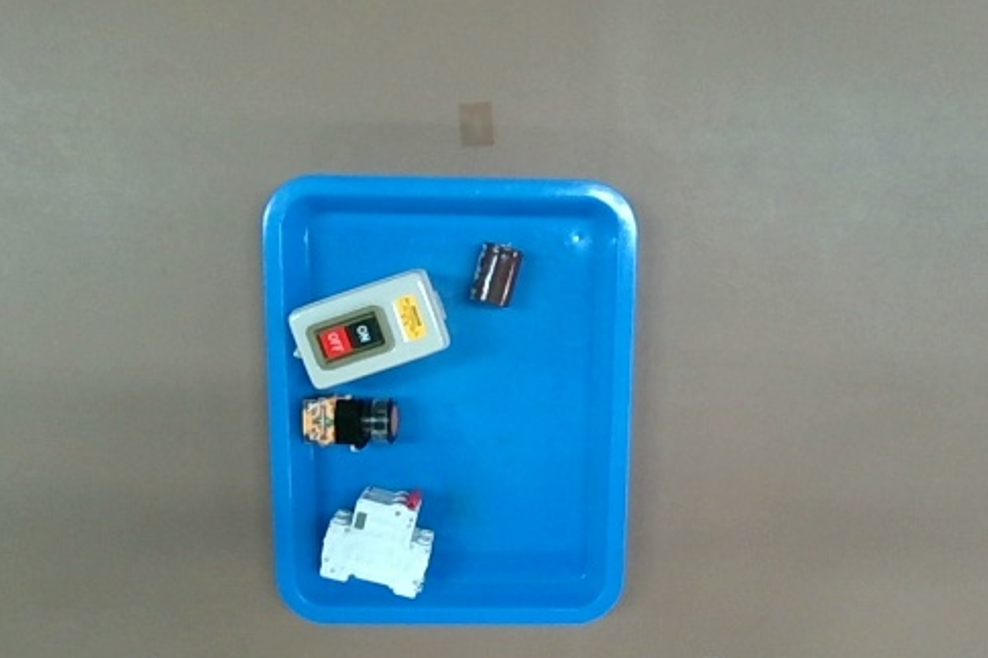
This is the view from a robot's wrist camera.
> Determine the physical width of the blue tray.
26 centimeters
